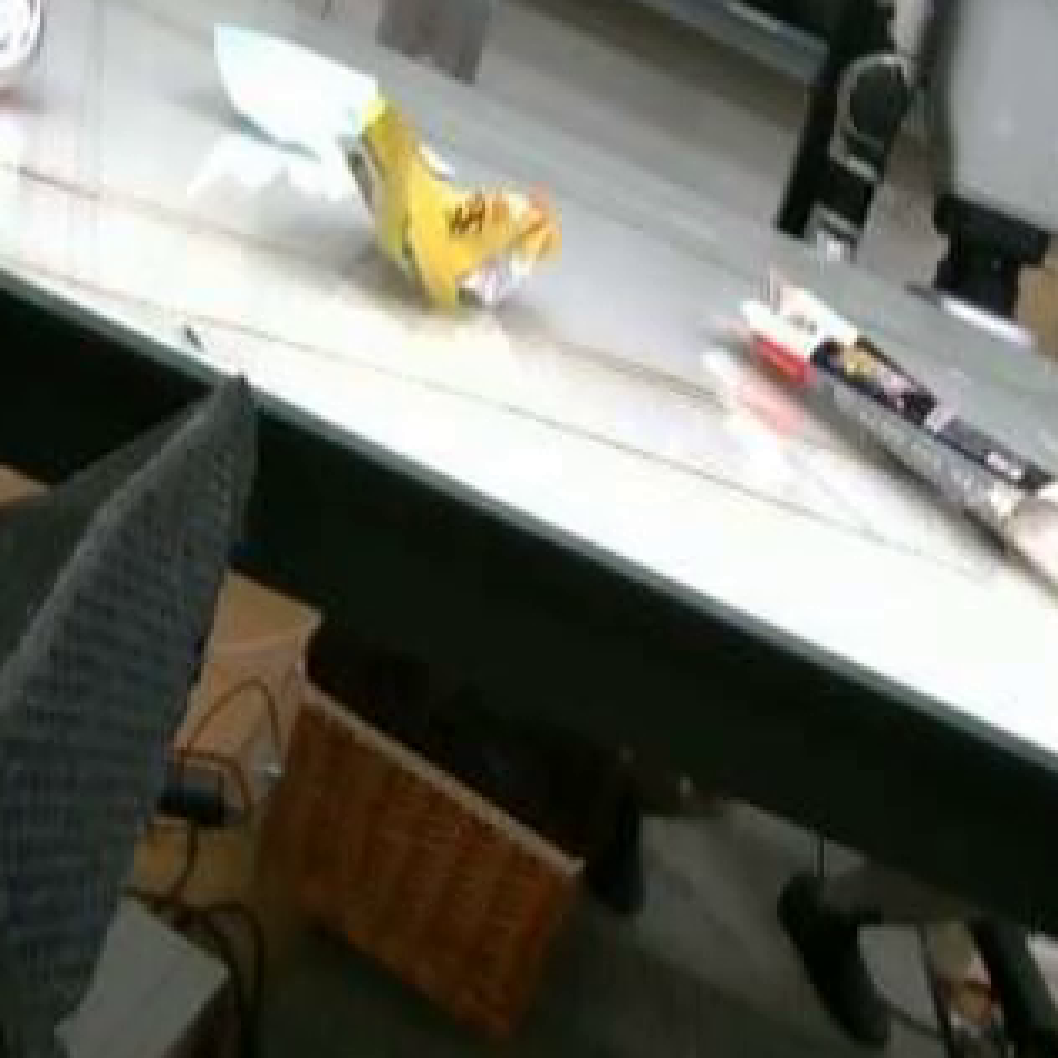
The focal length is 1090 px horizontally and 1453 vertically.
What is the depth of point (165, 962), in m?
1.080
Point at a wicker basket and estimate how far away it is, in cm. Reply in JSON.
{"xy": [410, 865], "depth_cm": 104.9}
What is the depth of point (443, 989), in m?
1.074
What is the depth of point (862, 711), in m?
0.295
